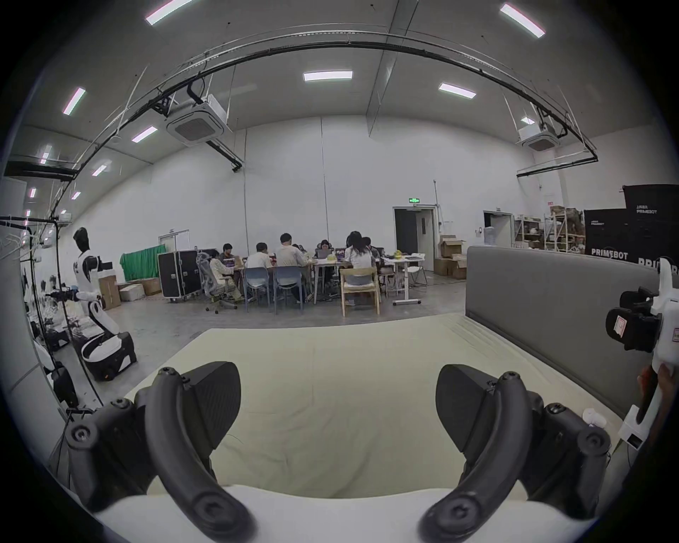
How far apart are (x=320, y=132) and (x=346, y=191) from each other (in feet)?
7.514

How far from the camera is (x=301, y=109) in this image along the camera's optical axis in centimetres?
496.1

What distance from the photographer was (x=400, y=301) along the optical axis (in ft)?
10.796

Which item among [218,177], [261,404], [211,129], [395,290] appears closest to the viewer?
[261,404]

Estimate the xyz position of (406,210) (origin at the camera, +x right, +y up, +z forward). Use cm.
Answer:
(235.8, 218.5, 666.4)

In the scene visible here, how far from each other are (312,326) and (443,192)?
6201mm

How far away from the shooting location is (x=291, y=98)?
14.099 feet

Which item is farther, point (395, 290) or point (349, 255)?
point (395, 290)

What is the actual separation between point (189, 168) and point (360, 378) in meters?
8.546

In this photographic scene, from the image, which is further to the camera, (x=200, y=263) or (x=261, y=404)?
(x=200, y=263)

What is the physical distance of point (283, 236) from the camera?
336.6cm

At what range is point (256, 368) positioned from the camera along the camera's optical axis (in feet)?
2.897

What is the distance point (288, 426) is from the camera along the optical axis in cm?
52.5

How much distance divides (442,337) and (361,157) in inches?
243.90

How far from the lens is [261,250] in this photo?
3518 mm

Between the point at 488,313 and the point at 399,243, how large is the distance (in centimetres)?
600.1

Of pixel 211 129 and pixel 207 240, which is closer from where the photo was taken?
pixel 211 129

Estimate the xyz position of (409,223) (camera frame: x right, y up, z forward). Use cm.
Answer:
(249.8, 175.5, 679.5)

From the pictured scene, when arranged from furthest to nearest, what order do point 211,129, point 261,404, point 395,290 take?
1. point 395,290
2. point 211,129
3. point 261,404

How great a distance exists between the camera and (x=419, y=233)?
6884 mm

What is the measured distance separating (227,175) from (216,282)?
4.461 metres

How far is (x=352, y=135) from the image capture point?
560.6 centimetres

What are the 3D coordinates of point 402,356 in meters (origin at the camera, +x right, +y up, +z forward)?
(0.313, -0.421, 0.919)
